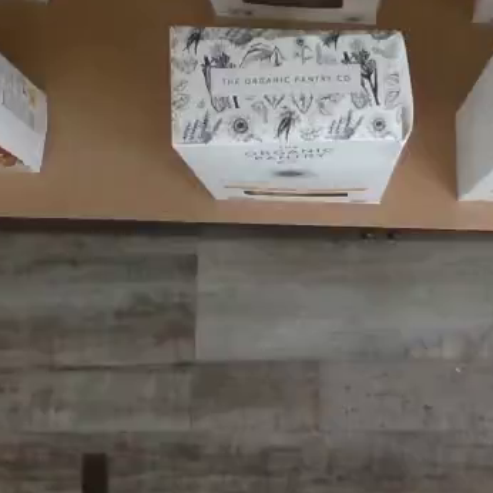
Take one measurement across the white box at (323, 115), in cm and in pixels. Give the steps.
Physical size ≈ 12.4 cm
Endpoints: (172, 112), (413, 118)
Apparent size = sqrt((413 - 172)^2 + (118 - 112)^2) = 241 px
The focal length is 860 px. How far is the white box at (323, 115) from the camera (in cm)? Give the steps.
Depth = focal length * physical size / apparent size = 860 * 12.4 / 241 = 44.2 cm
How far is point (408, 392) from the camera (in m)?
0.669
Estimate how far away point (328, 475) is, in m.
0.657
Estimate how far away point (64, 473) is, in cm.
65.2
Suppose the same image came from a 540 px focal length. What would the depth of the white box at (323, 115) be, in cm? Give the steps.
Depth = focal length * physical size / apparent size = 540 * 12.4 / 241 = 27.8 cm
